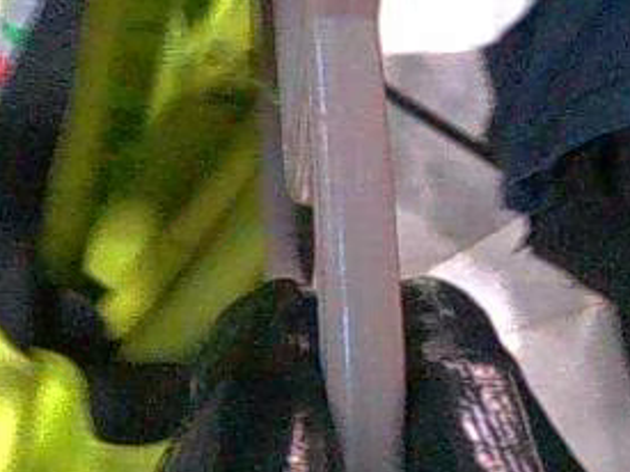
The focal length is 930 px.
Question: From where the camera sits, does the surface at (562, 3) lie nearer than the surface at (477, 244)? (yes/no)
Answer: Yes.

Question: How far is the surface at (621, 17) from where the picture was taken? Tell me briefly.
Answer: Its depth is about 374mm.

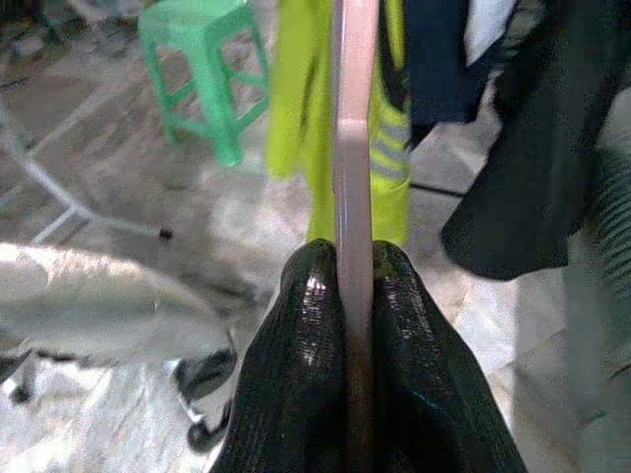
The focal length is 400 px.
Question: From where the camera sits, does the surface at (325, 271) lie nearer than the surface at (226, 163)? (yes/no)
Answer: Yes.

Question: How far is the pink bar near (353, 147) from where the picture was taken? Tell me briefly.
Answer: Its depth is about 78mm.

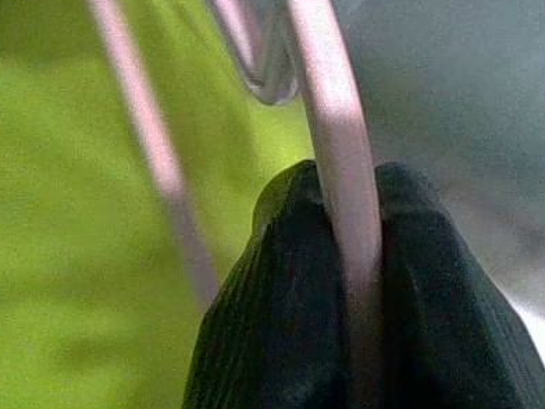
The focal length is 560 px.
Question: How far is the surface at (228, 327) from where the picture was taken? Tell me briefly.
Answer: Its depth is about 64mm.

